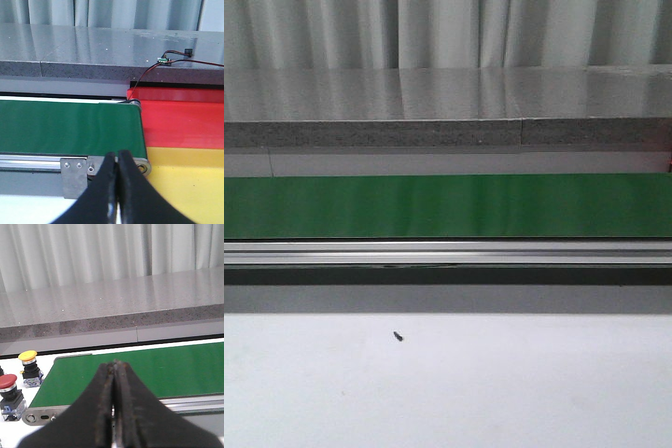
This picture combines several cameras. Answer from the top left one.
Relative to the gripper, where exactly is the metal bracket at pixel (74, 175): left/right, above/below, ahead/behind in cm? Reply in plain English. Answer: Seen from the gripper's frame, the fingertips reach the metal bracket at pixel (74, 175) by moving 5.7 centimetres to the left, 11.7 centimetres down and 15.0 centimetres forward.
